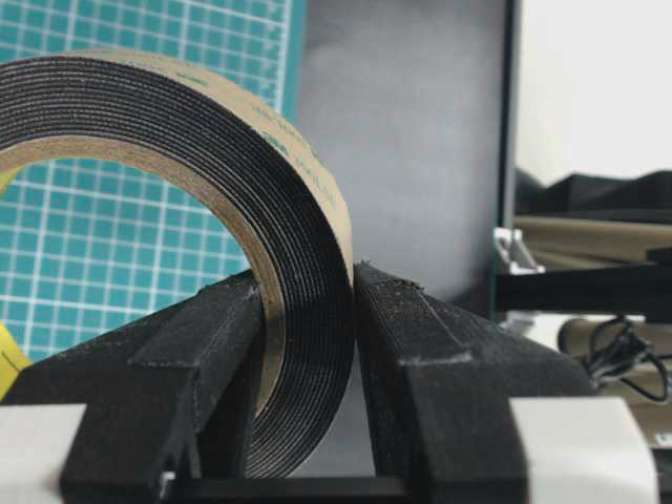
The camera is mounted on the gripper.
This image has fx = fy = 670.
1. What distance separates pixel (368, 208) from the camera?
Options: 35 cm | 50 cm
35 cm
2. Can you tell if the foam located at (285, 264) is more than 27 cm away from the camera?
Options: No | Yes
No
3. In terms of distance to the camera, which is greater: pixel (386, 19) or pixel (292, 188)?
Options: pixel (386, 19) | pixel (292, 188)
pixel (386, 19)
